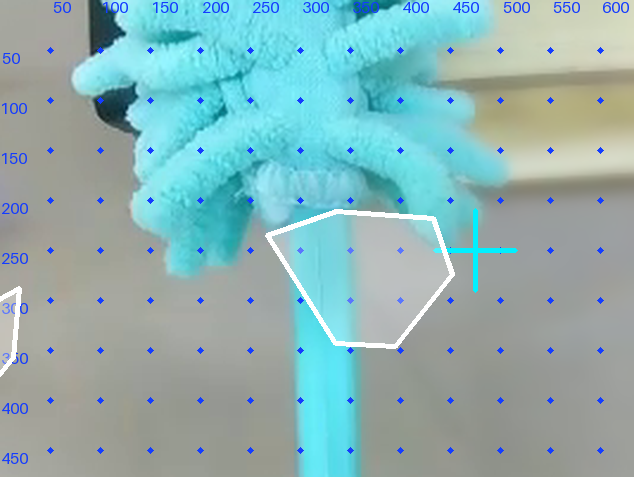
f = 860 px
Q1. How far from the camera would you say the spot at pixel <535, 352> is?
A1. 525mm or so.

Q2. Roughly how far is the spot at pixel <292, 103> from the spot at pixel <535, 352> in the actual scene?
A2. Around 442mm.

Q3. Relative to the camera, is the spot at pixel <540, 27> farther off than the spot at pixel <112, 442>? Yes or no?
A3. No

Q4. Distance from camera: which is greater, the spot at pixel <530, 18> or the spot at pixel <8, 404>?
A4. The spot at pixel <8, 404> is further away.

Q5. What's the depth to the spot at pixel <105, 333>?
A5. About 563mm.

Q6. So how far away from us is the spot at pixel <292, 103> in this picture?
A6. The camera is 116mm from the spot at pixel <292, 103>.

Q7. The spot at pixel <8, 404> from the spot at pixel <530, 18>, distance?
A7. Best guess: 490mm.

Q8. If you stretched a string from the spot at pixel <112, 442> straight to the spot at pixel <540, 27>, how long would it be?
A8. Roughly 450mm.

